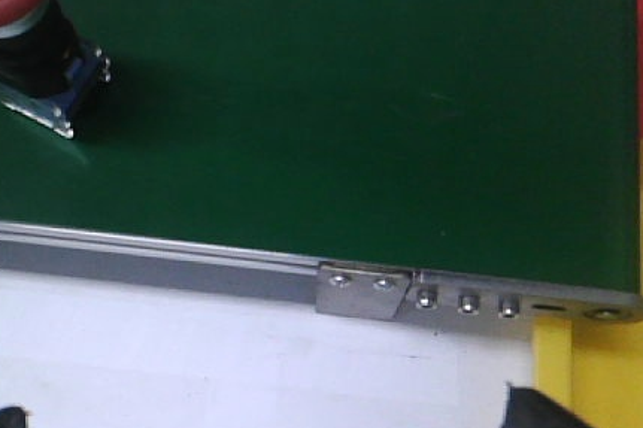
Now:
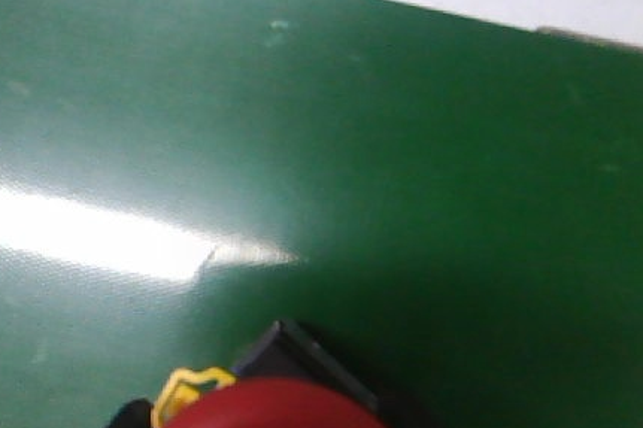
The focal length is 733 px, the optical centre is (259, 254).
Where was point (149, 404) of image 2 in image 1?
on the gripper
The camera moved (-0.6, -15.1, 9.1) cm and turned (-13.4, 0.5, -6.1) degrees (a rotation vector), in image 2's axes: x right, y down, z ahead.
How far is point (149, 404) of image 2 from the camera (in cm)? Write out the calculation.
Same point in image 1: it moves with the camera, so can't triangulate
Depth by eye ≈ 11.1 cm
